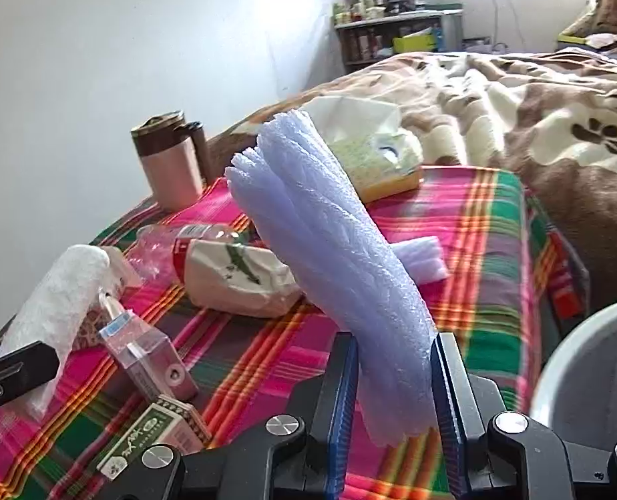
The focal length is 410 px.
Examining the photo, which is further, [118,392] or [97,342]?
[97,342]

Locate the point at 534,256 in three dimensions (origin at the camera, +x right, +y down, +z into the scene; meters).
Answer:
(0.246, 0.008, 0.403)

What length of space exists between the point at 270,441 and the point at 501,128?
0.779m

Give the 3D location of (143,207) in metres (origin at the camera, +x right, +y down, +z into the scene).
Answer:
(-0.275, -0.069, 0.639)

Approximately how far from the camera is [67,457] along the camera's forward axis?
0.241 metres

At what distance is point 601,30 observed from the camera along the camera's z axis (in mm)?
1668

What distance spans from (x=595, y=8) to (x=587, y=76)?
126.3cm

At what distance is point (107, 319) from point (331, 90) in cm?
96.9

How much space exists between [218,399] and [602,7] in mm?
2633

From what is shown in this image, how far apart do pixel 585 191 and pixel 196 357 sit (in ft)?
1.733

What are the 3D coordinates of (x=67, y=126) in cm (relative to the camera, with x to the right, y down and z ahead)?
(-85.1, -40.9, 119.9)

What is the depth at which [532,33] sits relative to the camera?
2.045 meters

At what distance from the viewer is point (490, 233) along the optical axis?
343 millimetres

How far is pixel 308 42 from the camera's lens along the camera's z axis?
85.15 inches

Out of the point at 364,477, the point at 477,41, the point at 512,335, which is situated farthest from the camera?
the point at 477,41

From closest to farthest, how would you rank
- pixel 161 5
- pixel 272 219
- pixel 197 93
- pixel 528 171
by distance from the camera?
pixel 272 219, pixel 528 171, pixel 161 5, pixel 197 93

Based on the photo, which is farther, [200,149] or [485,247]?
[200,149]

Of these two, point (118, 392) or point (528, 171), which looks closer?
point (118, 392)

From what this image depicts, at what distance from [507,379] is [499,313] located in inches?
2.32

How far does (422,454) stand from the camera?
0.635ft

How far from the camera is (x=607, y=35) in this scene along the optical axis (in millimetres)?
1611

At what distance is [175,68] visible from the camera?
152.0 centimetres

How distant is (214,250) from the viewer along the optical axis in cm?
31.4
